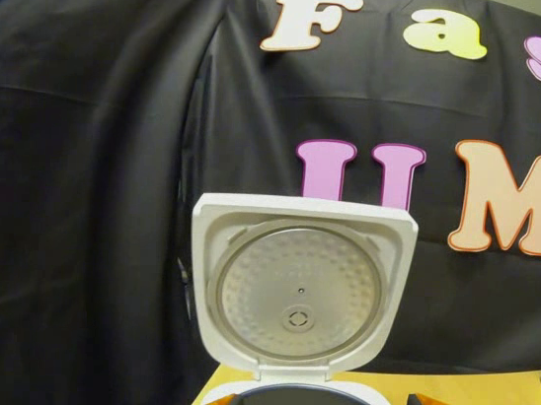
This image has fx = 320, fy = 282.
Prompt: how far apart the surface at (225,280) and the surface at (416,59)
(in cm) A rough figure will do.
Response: About 75 centimetres.

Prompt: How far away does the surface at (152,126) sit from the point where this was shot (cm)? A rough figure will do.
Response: Somewhere near 66 centimetres.

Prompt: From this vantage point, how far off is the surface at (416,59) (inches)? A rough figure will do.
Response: Approximately 27 inches.

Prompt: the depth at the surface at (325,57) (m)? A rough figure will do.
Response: Estimated at 0.77 metres.

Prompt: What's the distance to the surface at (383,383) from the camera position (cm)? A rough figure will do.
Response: It's about 52 centimetres away.

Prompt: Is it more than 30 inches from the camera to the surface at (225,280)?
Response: No

